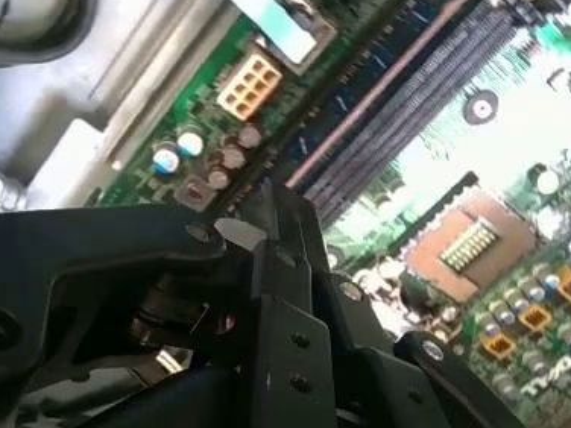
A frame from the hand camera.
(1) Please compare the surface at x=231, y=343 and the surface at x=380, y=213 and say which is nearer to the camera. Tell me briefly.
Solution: That would be the surface at x=231, y=343.
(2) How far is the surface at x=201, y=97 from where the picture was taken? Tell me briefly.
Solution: Looks like 7 inches.
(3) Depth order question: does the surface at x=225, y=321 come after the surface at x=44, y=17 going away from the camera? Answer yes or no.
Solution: No.
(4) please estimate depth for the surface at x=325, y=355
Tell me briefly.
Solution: 4 inches or so.
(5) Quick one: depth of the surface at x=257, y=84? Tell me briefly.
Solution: Close to 7 inches.
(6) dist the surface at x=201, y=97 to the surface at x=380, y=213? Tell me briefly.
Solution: Roughly 3 inches.
